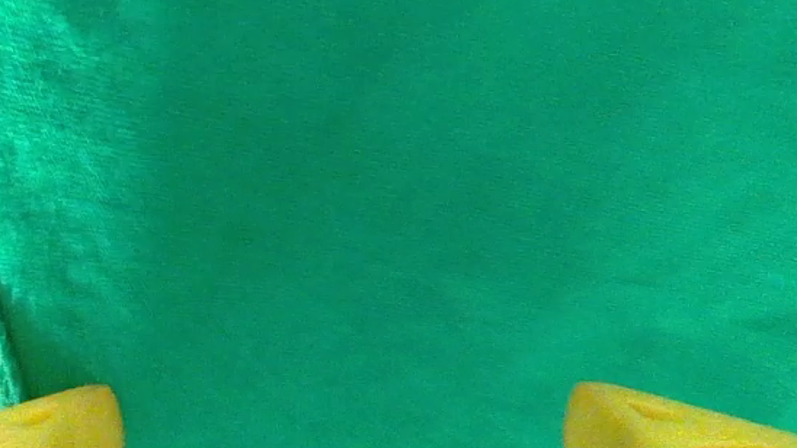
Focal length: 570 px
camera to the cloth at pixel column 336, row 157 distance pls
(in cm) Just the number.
9.3

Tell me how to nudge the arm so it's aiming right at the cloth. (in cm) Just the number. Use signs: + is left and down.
(0.1, -3.8)

